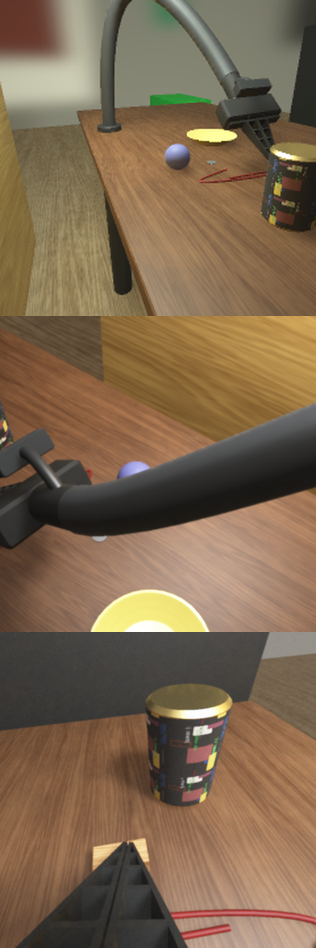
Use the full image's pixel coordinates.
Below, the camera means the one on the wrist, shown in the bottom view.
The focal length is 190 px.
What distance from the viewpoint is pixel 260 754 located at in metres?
0.288

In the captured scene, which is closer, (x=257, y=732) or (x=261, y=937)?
(x=261, y=937)

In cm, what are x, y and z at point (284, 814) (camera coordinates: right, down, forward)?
(13.4, 2.5, 20.9)

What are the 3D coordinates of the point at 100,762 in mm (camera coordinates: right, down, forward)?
(-91, -44, 282)

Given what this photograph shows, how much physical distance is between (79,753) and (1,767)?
121mm

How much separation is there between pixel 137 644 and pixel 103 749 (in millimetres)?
214

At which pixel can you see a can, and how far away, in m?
(185, 741), 0.153 m

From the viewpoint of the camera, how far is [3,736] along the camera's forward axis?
34.6cm

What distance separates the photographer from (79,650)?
0.331 m

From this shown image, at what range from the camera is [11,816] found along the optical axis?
20.8cm

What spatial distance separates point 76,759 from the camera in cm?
28.8

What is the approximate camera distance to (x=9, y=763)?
0.282 metres

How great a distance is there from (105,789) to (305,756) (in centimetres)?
28.7

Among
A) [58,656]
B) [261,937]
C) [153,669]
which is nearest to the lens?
[261,937]

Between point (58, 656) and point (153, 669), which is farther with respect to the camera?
point (153, 669)

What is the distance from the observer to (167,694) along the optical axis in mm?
167

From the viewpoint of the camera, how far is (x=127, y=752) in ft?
0.979

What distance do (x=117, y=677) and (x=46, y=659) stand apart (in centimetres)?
13.1
